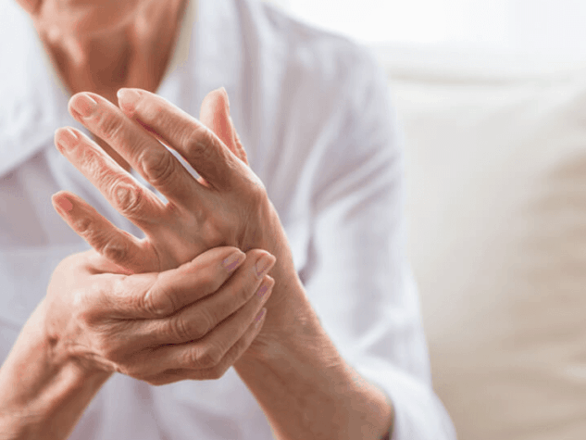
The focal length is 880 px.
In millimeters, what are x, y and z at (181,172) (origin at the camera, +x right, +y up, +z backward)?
(-63, 27, -501)

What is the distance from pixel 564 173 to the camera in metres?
0.87

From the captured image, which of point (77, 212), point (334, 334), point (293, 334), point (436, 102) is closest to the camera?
point (77, 212)

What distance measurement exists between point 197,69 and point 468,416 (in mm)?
423

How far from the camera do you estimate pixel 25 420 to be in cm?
64

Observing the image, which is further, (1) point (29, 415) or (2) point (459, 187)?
(2) point (459, 187)

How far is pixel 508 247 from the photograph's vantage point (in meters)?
0.86

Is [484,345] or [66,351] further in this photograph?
[484,345]

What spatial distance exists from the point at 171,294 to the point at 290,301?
0.11m

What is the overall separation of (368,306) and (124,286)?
0.28m

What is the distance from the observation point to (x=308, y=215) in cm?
78

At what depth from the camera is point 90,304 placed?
21.2 inches

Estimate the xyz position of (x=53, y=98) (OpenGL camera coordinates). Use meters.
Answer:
(-0.21, 0.11, -0.78)

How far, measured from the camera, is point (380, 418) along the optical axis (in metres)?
0.70

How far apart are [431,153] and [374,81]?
11 centimetres

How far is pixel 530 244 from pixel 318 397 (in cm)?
31

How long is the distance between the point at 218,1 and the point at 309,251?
0.25m

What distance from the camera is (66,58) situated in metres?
0.78

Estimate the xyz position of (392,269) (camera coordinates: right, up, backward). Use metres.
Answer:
(0.09, -0.04, -0.77)

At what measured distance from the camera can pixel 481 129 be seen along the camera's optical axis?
35.0 inches

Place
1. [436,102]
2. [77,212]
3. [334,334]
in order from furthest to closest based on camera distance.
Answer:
[436,102], [334,334], [77,212]

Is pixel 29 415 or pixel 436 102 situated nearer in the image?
pixel 29 415

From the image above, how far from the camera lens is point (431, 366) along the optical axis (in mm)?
859
